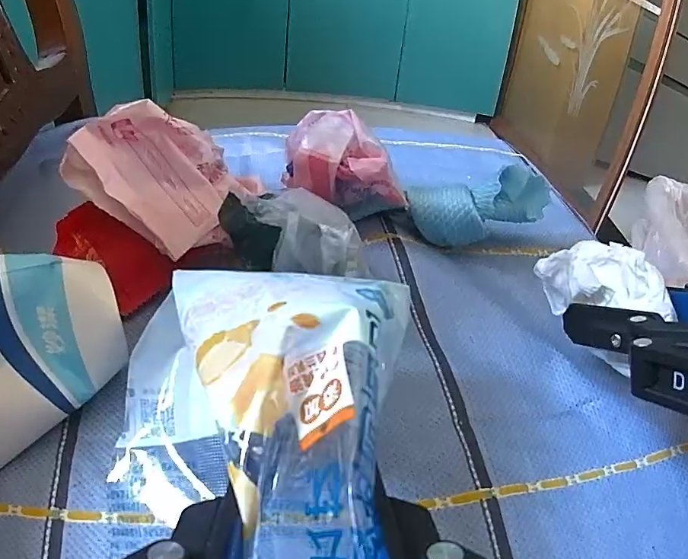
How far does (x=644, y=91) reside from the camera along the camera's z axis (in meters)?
0.905

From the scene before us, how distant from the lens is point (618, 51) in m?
1.004

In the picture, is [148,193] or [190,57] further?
[190,57]

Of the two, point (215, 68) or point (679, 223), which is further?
point (215, 68)

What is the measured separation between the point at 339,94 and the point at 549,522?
1777 mm

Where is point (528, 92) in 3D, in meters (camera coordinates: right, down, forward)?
(0.680, -0.704, 1.533)

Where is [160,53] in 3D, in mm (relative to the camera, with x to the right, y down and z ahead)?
(-596, -796, 1382)

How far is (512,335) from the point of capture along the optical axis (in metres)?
0.229

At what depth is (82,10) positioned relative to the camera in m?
0.771

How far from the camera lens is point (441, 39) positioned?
5.229 feet

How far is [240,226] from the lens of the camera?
192 millimetres

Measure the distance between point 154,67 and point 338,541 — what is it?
1.550 metres

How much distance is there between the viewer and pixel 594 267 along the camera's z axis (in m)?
0.186

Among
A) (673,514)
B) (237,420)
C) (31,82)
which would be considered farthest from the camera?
(31,82)

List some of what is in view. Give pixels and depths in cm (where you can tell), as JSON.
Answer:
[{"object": "red packet", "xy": [109, 257]}, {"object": "pink wrapper", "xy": [147, 181], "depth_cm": 20.7}]

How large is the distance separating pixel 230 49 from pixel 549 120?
1.149 metres

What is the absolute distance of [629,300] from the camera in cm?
17.3

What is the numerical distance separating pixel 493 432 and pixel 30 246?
27.8cm
